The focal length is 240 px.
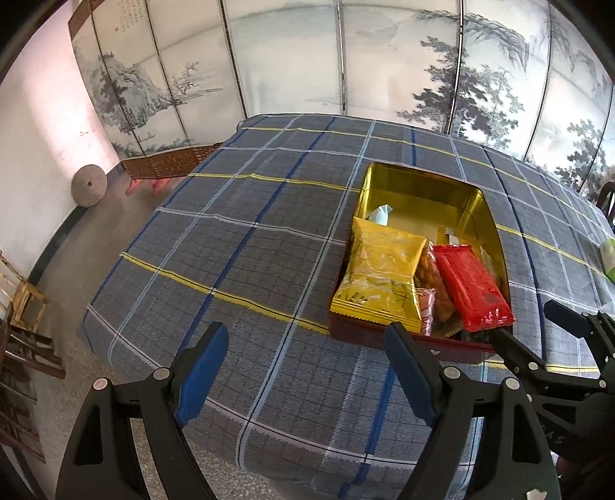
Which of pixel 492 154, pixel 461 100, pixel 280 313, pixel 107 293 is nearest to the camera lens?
pixel 280 313

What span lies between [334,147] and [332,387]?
0.422m

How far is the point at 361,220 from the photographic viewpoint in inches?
8.42

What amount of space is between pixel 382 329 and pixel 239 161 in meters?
0.414

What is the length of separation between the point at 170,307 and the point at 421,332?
0.268 meters

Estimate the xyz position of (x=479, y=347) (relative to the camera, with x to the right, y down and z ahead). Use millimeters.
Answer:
(144, 71, 148)

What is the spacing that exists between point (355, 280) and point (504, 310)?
0.144m

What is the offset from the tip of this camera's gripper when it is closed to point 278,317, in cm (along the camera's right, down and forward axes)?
(-2.8, 2.1, 10.1)

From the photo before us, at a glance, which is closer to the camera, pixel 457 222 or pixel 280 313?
pixel 280 313

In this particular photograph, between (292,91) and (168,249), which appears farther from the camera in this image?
(292,91)

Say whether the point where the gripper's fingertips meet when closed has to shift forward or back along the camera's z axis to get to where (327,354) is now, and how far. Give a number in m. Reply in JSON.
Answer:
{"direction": "forward", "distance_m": 0.074}

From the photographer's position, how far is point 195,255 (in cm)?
29.2

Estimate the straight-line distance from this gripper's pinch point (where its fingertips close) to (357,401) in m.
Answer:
0.106

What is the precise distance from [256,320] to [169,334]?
0.106 metres

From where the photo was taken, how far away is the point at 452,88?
636 mm

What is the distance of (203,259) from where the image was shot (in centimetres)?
28.7

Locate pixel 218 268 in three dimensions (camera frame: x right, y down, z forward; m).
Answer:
(-0.107, 0.008, 0.276)

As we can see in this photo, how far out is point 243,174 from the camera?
0.400 m

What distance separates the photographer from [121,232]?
1391mm

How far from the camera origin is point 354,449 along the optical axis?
0.147 m

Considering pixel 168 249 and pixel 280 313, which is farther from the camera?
pixel 168 249

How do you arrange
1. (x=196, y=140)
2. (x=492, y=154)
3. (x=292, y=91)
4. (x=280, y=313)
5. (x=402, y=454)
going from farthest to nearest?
1. (x=196, y=140)
2. (x=292, y=91)
3. (x=492, y=154)
4. (x=280, y=313)
5. (x=402, y=454)

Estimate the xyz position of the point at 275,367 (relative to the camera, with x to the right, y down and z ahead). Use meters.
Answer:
(-0.029, 0.097, 0.201)

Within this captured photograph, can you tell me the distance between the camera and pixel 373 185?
1.078 ft

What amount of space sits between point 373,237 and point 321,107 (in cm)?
102.9

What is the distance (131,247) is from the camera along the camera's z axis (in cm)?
31.5

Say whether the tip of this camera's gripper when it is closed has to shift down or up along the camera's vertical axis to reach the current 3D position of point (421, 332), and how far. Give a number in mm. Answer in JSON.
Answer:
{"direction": "down", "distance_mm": 23}
